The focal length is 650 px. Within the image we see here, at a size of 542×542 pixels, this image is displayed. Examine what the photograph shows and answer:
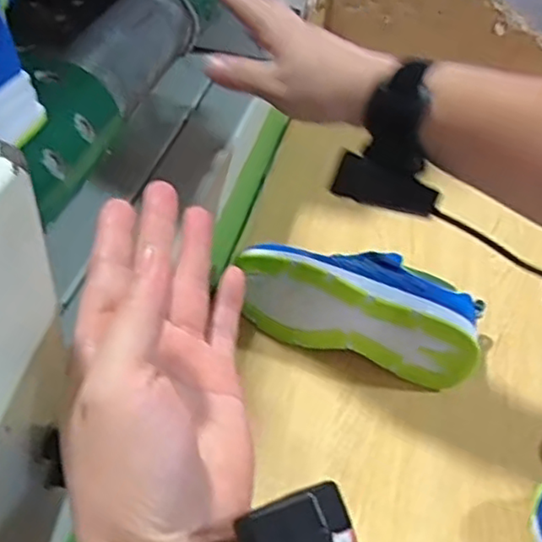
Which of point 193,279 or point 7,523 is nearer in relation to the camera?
point 7,523

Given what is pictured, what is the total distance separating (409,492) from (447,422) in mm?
71

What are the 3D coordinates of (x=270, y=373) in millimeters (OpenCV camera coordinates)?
(0, 82, 522)

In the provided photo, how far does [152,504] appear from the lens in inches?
8.23

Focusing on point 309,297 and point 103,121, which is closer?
point 103,121

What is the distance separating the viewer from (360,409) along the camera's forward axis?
504 millimetres

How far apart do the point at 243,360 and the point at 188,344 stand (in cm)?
25.2

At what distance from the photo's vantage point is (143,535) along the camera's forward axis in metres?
0.208

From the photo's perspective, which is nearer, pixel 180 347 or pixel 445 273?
pixel 180 347

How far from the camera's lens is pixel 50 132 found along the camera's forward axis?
0.321 m

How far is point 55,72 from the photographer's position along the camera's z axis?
35.3 centimetres

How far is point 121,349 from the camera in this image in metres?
0.225

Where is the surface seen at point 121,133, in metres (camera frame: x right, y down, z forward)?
(-0.120, -0.110, 0.509)

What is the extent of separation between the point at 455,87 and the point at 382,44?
0.587 meters

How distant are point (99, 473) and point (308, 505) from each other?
2.68 inches

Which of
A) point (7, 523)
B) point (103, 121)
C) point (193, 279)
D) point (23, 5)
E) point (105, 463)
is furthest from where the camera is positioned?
point (23, 5)

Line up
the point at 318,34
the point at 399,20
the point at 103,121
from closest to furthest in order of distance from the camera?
the point at 103,121 → the point at 318,34 → the point at 399,20

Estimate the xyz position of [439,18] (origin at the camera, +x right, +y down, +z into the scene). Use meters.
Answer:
(0.229, -0.343, 0.871)

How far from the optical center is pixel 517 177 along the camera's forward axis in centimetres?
36.7

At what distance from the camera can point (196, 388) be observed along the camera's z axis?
10.59 inches

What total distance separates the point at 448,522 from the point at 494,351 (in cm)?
16.3

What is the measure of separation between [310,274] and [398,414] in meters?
0.127

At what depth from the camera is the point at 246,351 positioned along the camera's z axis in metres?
0.536
